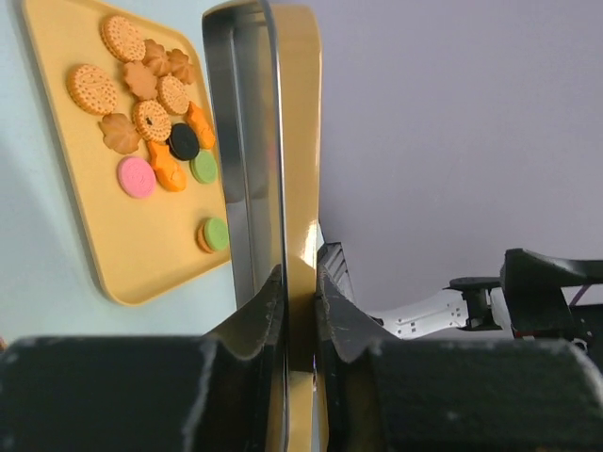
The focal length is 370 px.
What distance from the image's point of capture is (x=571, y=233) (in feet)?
2.448

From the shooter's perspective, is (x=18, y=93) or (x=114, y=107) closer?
(x=18, y=93)

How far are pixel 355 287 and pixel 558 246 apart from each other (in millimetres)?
459

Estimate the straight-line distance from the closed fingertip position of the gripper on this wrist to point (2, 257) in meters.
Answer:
0.259

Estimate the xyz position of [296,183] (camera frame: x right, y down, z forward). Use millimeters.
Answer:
(-2, -12, 96)

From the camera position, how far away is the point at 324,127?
813 mm

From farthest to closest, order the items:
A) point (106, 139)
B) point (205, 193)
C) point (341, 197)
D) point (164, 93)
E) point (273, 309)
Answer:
point (341, 197)
point (205, 193)
point (164, 93)
point (106, 139)
point (273, 309)

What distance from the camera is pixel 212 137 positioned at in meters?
0.494

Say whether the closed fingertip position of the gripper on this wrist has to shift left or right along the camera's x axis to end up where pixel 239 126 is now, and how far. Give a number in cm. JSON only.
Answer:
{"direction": "left", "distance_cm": 2.3}

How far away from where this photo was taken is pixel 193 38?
20.08 inches

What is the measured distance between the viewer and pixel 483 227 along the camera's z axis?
2.610ft

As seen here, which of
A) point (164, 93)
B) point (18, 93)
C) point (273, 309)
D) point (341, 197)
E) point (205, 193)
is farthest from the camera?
point (341, 197)

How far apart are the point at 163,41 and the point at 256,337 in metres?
0.482

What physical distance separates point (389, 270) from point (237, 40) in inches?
32.84

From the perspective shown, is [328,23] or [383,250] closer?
[328,23]

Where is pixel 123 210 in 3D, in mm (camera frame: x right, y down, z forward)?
(-184, -19, 373)

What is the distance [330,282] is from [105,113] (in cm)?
33.9

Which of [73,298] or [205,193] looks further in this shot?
[205,193]

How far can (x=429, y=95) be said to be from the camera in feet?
2.367

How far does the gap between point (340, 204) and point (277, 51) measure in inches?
31.43

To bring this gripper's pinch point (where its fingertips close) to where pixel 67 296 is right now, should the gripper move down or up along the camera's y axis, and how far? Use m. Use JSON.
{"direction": "down", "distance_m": 0.040}

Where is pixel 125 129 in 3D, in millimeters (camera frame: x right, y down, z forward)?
(-183, -102, 375)

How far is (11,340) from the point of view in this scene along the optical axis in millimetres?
274

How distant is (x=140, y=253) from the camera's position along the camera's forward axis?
0.385 meters

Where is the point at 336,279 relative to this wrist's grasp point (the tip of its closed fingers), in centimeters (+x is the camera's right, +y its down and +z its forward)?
(7.8, 10.2, 73.0)

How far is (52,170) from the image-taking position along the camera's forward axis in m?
0.316

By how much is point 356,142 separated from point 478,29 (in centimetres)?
30.1
